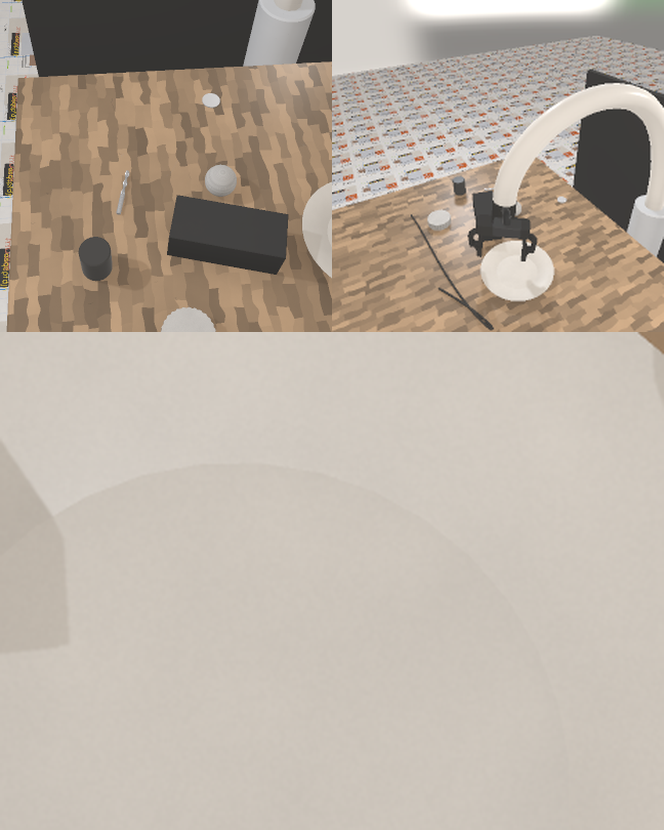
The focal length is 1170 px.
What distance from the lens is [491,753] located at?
0.505 ft

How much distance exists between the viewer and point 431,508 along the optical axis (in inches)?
5.92

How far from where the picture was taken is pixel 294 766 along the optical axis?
0.15 meters

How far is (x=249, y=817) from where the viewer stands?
155mm

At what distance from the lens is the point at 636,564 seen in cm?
14.4

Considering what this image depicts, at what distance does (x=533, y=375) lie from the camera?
0.463 ft

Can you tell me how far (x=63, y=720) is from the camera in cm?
15.5

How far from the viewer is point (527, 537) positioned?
0.15 m

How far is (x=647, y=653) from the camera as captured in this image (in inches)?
5.76
